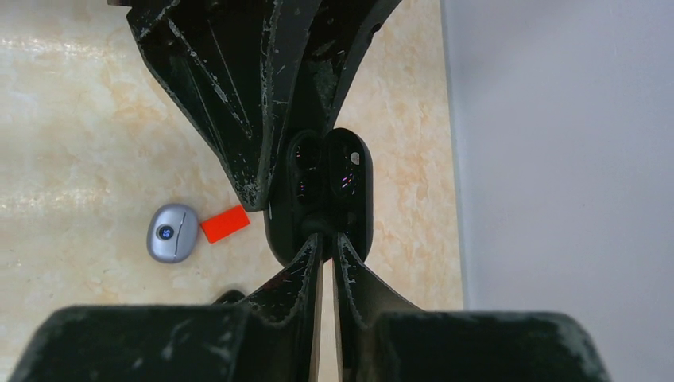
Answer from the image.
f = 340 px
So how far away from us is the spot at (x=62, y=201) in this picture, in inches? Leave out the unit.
12.9
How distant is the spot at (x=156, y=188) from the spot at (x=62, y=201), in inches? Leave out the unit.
3.3
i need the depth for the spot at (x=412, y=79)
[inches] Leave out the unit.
22.6
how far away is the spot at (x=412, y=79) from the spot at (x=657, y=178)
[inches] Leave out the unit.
13.9
